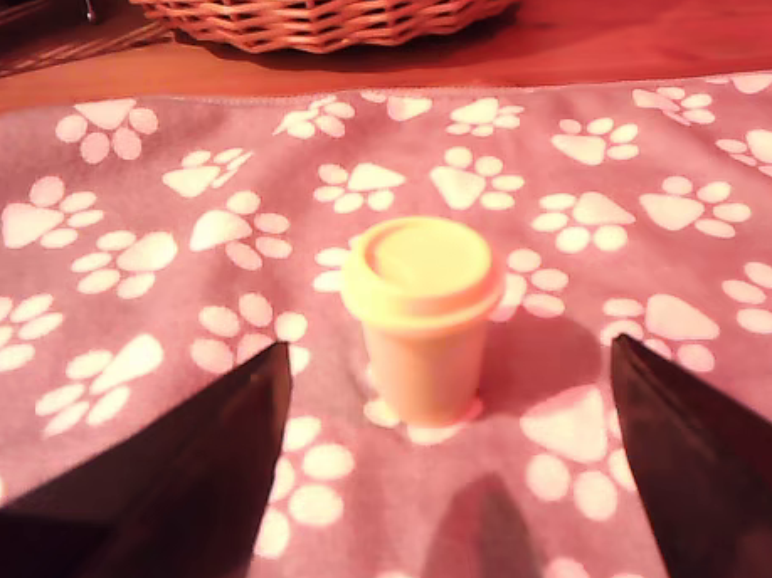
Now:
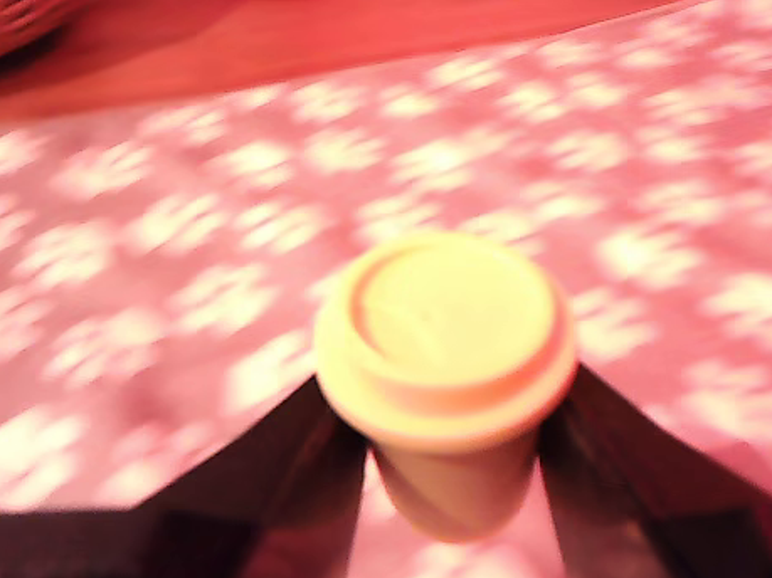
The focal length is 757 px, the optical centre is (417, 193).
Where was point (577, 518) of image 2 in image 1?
on the gripper
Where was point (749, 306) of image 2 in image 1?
out of view
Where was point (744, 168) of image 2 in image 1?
out of view
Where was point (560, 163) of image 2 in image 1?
out of view
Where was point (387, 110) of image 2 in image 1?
out of view
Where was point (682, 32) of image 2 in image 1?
out of view
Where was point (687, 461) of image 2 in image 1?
on the gripper
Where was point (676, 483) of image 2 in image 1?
on the gripper
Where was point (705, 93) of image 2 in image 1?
out of view
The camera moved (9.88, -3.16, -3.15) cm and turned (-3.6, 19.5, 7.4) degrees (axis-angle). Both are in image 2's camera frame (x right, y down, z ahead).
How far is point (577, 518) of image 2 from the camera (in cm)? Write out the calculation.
Same point in image 1: it moves with the camera, so can't triangulate
Depth by eye: about 9.7 cm
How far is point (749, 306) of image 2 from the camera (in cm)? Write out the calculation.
Same point in image 1: out of view, so can't triangulate
Depth by eye: about 28.3 cm
